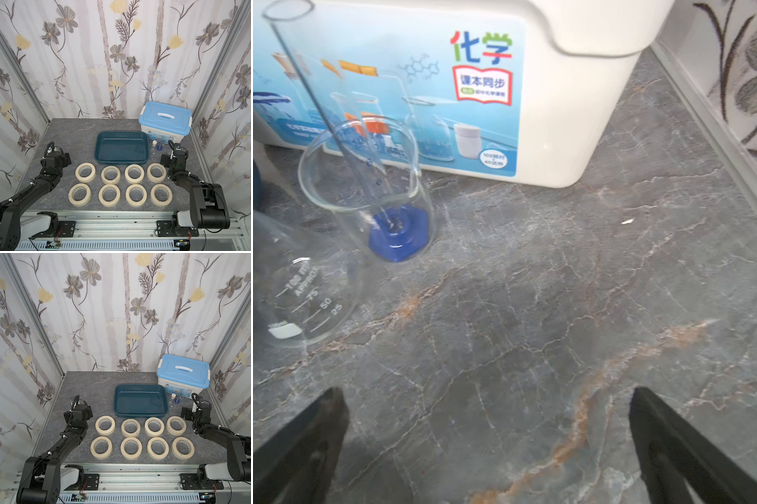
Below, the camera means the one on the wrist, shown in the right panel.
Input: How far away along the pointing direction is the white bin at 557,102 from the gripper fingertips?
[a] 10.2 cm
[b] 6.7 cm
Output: a
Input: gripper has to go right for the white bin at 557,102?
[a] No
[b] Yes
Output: b
